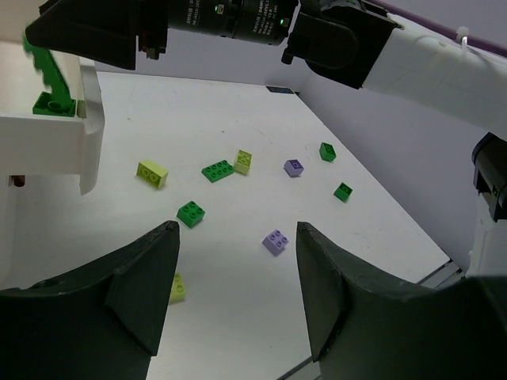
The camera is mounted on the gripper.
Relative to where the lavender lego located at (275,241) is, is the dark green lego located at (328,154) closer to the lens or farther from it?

Farther

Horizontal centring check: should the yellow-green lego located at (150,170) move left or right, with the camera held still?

Right

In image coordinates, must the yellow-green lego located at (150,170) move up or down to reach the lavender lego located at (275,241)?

Down

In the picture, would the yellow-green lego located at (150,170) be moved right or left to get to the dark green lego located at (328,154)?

Right

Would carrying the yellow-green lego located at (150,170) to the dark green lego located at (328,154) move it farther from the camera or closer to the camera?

Farther

